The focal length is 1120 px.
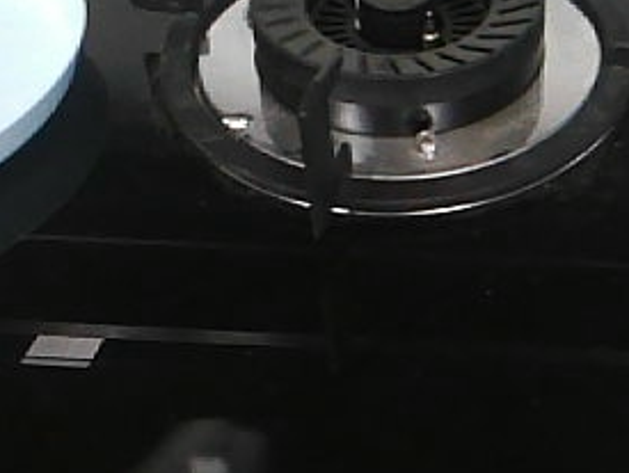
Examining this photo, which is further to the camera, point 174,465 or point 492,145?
point 492,145

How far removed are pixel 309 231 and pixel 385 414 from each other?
3.03 inches

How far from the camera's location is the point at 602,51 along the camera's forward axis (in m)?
0.406

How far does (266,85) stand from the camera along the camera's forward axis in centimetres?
41.0

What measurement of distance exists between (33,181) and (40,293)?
53 millimetres

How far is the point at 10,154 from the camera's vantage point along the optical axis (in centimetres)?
39.7

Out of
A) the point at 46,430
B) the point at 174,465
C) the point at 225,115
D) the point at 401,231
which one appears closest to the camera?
the point at 174,465

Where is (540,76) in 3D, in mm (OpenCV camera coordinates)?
(83, -59, 407)

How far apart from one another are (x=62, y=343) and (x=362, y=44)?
0.149 m

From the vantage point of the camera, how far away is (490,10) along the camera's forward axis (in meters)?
0.401

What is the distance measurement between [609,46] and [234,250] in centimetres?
15.9

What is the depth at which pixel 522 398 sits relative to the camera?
1.032 feet

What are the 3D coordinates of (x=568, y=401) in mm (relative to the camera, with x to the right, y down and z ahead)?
(71, 46, 312)

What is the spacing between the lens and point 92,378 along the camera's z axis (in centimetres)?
33.5

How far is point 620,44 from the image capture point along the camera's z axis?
1.320ft

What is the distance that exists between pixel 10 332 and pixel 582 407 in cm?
17.0

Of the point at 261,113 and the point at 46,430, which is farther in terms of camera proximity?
the point at 261,113

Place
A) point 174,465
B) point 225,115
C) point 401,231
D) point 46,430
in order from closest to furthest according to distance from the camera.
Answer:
1. point 174,465
2. point 46,430
3. point 401,231
4. point 225,115

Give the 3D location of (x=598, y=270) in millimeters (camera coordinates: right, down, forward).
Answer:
(88, 11, 346)

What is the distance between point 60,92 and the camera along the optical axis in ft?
1.347

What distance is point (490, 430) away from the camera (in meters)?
0.308

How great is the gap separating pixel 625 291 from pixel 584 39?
123mm
